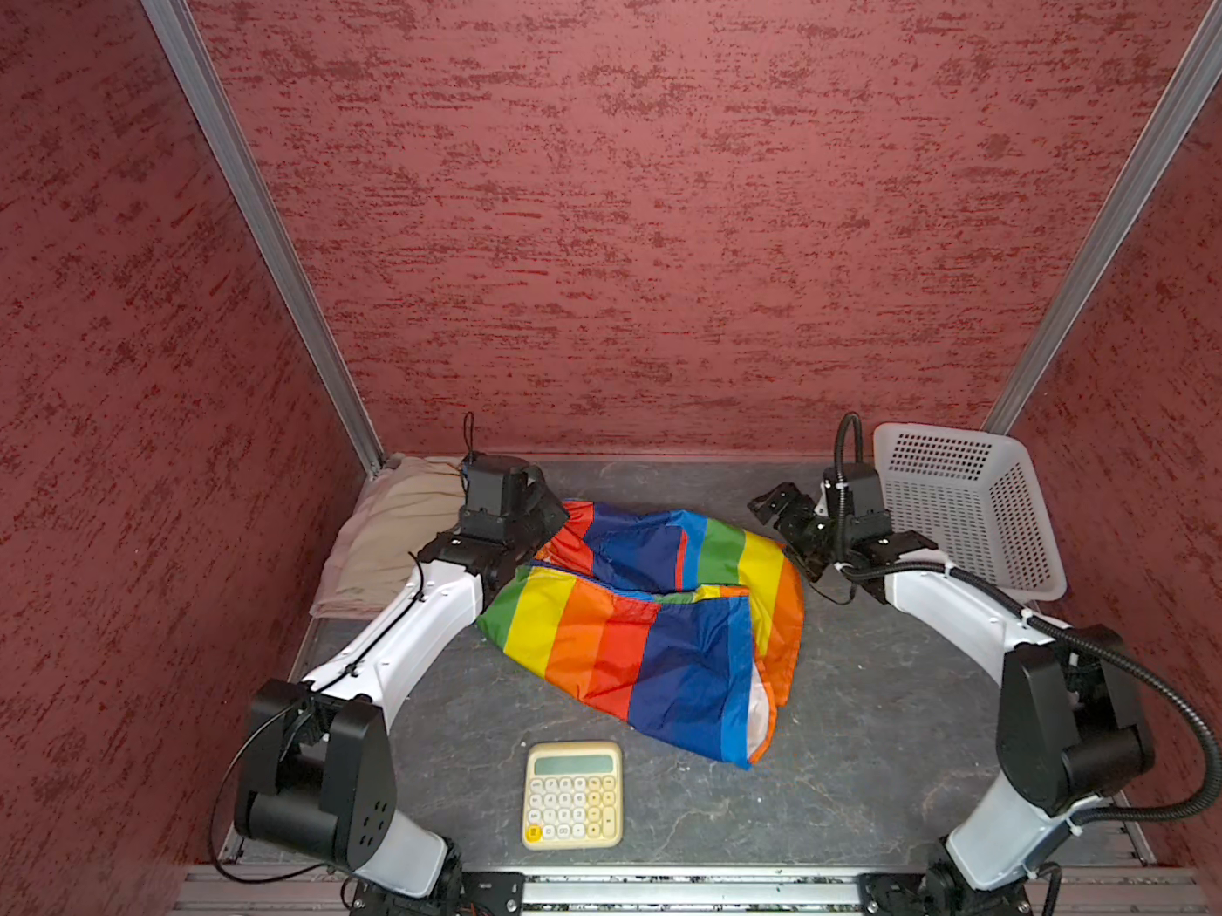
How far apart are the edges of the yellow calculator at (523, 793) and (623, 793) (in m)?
0.130
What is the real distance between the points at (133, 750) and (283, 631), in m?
0.306
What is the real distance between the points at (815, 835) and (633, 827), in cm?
23.4
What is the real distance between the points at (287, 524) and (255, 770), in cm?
65.4
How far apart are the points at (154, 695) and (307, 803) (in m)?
0.419
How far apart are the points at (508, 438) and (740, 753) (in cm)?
73.1
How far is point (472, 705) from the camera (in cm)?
92.1
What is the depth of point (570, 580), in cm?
91.8
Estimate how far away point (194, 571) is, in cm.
78.0
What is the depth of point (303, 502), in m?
1.038
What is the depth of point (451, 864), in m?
0.671
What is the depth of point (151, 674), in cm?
70.8
